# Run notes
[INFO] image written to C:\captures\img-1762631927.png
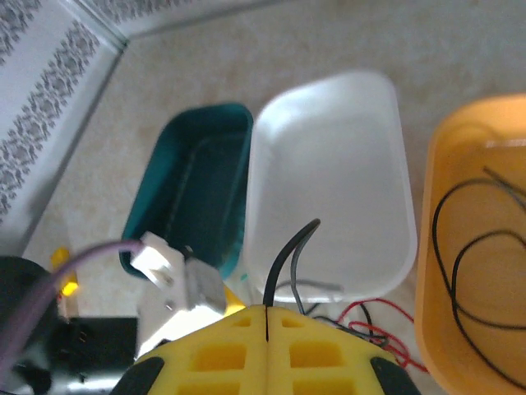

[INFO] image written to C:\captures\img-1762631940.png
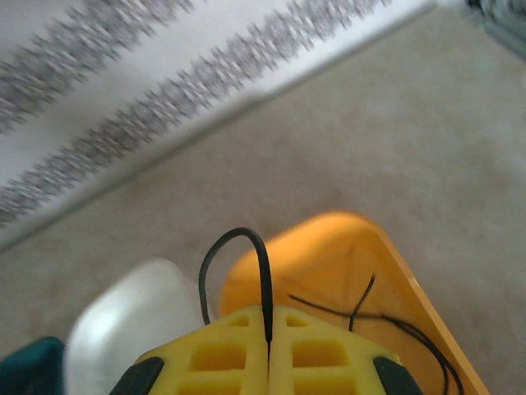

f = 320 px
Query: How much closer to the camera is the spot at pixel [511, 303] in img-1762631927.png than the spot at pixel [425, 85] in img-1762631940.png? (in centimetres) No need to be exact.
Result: 13cm
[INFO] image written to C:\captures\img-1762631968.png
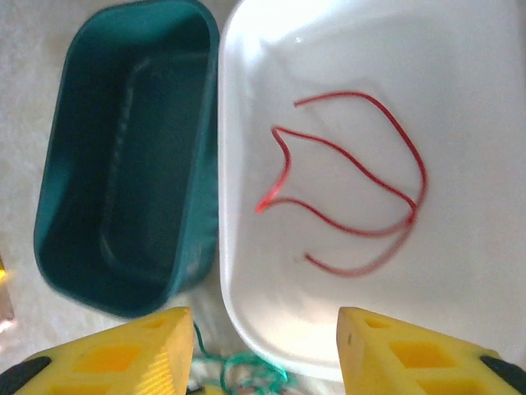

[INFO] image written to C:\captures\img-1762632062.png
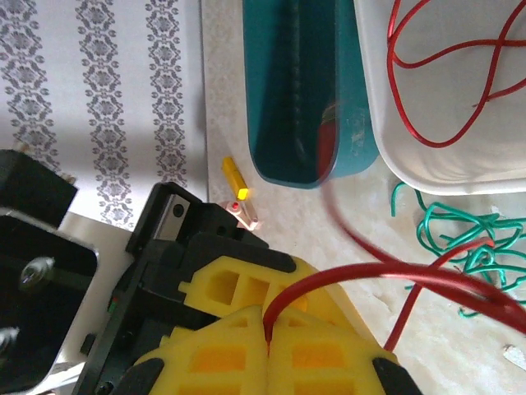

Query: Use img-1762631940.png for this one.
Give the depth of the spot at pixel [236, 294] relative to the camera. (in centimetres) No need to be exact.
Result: around 31cm
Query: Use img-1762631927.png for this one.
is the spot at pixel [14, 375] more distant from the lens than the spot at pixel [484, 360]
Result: no
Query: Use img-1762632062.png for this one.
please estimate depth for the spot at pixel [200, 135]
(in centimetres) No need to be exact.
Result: around 79cm
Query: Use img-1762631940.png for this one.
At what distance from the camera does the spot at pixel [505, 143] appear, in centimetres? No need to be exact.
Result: around 32cm
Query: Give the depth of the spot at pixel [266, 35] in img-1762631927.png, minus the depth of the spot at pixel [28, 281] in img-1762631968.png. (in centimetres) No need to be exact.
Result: 17cm
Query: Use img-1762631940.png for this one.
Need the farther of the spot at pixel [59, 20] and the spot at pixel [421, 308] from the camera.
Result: the spot at pixel [59, 20]
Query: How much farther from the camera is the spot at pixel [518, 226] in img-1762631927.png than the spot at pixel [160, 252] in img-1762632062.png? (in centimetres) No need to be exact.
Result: 16cm
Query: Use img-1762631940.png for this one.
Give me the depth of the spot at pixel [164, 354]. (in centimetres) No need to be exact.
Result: around 6cm
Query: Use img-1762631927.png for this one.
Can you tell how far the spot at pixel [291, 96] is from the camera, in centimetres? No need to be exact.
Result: around 39cm
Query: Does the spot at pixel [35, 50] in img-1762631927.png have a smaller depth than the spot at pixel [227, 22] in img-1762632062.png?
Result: no
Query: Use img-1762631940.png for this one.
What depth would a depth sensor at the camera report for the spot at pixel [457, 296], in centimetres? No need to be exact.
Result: around 28cm
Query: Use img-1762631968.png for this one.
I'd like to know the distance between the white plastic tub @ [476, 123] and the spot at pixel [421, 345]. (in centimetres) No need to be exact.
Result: around 18cm
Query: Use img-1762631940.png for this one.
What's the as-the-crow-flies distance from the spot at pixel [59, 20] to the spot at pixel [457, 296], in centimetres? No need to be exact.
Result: around 52cm
